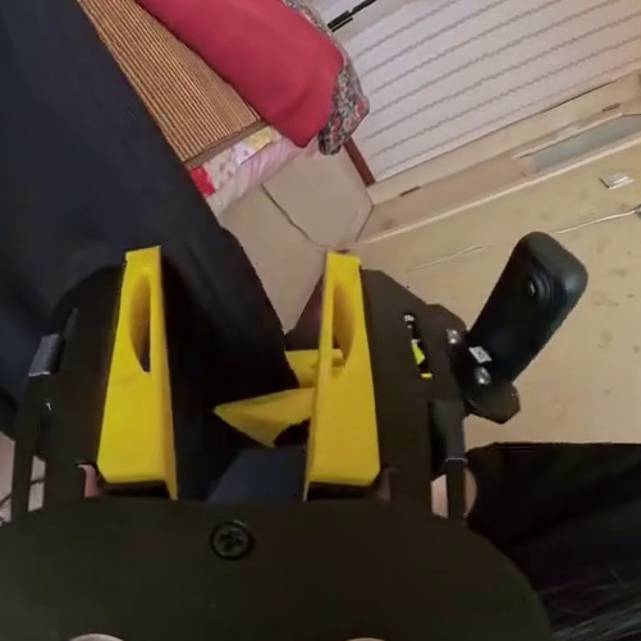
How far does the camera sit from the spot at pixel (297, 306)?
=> It's 1661mm away.
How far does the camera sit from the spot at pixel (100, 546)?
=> It's 44mm away.
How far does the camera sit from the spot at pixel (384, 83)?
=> It's 2093mm away.
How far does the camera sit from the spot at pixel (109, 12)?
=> It's 277mm away.
